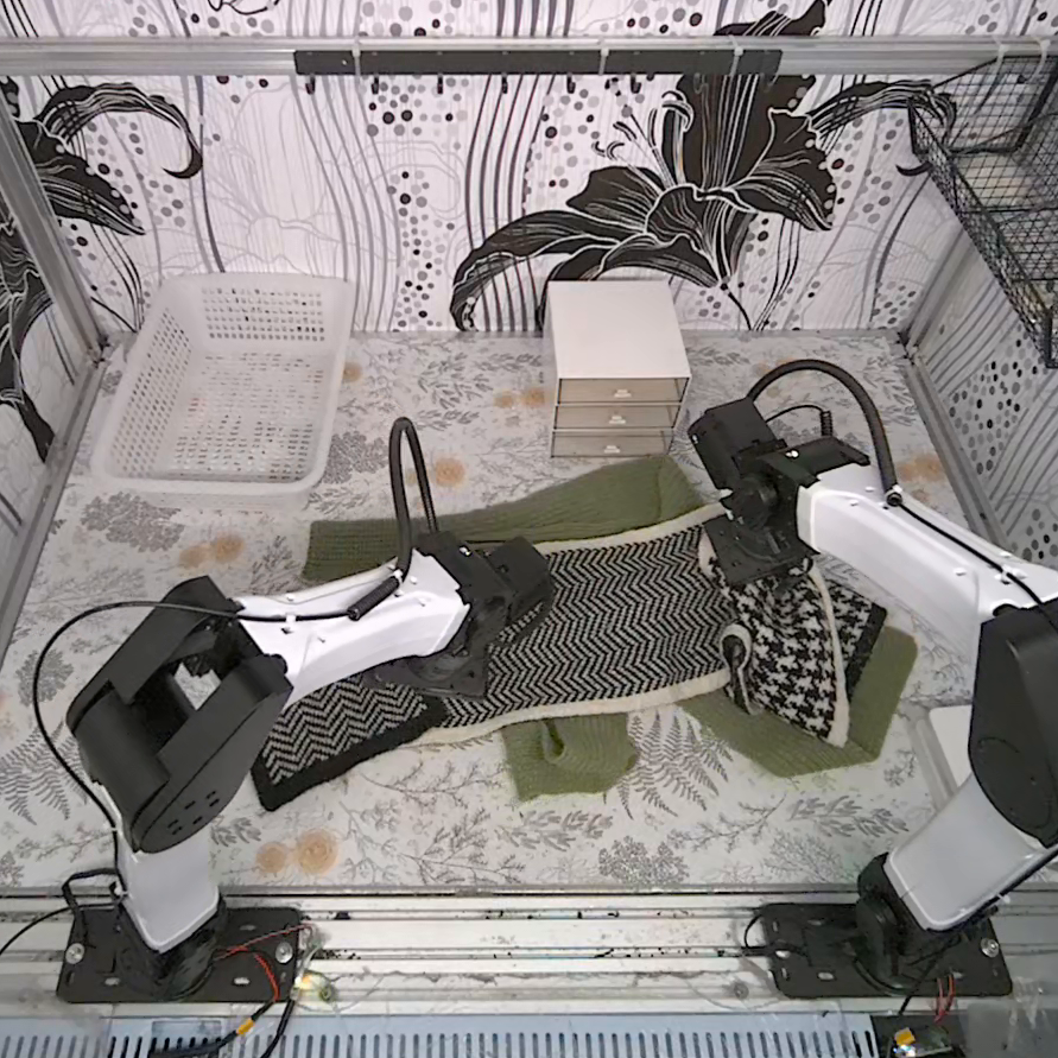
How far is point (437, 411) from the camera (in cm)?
115.1
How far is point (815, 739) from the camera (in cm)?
82.9
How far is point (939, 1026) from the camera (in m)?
0.72
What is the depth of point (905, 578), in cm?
56.0
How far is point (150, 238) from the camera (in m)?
1.14
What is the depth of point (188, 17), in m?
0.92
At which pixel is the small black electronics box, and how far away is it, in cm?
(919, 1055), 72.2 cm
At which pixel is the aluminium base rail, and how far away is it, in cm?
(1045, 943), 76.4 cm
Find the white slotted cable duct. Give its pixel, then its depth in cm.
(168, 1047), 73.9 cm
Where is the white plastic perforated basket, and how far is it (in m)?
(220, 382), 1.169 m
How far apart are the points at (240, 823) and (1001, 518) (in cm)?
96.0
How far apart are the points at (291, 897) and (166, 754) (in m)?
0.41
